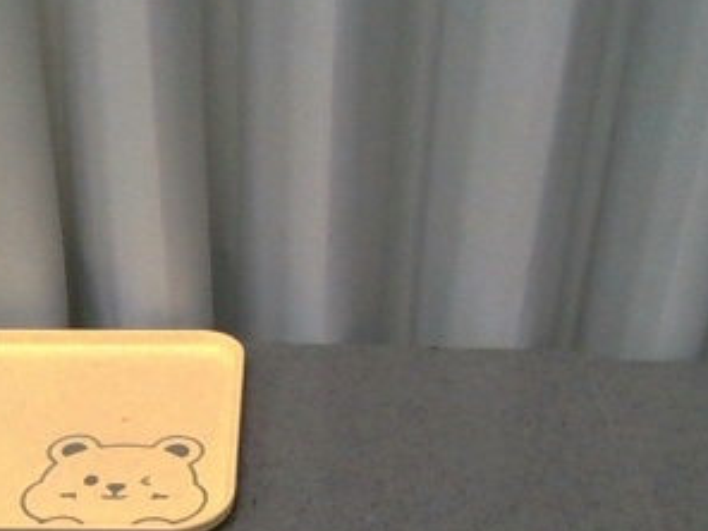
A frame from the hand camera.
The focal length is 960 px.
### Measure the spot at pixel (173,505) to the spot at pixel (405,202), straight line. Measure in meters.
0.305 m

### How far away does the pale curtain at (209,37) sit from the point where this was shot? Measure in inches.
26.3 in.

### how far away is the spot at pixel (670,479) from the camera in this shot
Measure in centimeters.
Estimated at 58.6 cm.

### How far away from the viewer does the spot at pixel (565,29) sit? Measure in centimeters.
Estimated at 64.1 cm.

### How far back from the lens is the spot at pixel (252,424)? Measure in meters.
The spot at pixel (252,424) sits about 0.619 m away.

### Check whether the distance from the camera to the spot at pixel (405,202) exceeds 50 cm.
Yes.

